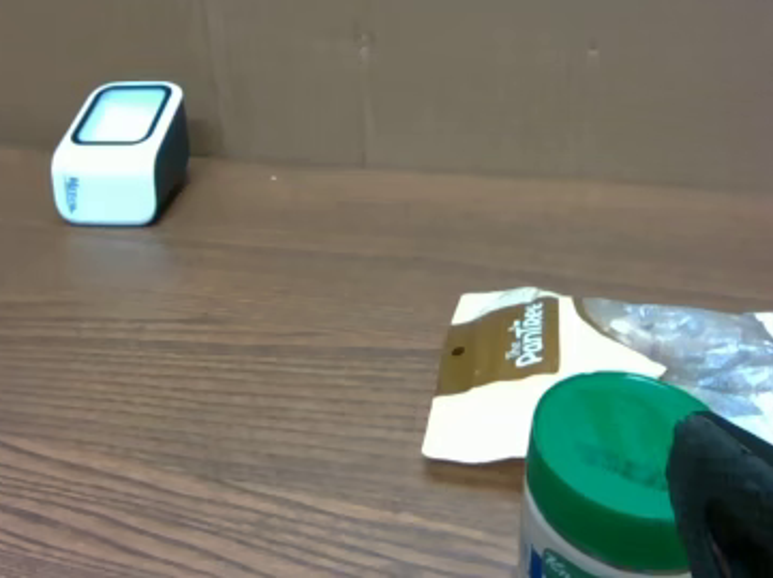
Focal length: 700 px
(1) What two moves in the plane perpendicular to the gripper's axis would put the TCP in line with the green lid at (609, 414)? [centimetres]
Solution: 9 centimetres to the right and 10 centimetres down
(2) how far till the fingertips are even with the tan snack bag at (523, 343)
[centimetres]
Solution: 22 centimetres
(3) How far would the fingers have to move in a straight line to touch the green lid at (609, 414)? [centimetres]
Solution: 17 centimetres
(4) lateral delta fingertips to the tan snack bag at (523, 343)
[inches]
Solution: 4 inches to the right
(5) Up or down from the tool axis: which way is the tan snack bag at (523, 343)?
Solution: down
